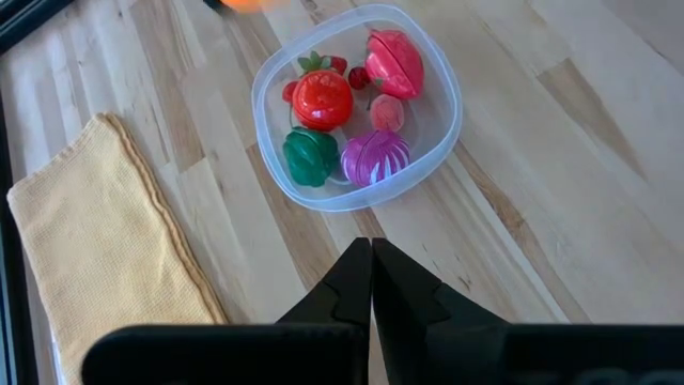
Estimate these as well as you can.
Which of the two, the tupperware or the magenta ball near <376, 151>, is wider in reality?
the tupperware
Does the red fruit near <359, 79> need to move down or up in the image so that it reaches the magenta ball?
down
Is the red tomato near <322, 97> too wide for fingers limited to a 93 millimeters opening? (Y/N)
N
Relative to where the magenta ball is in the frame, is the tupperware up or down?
up
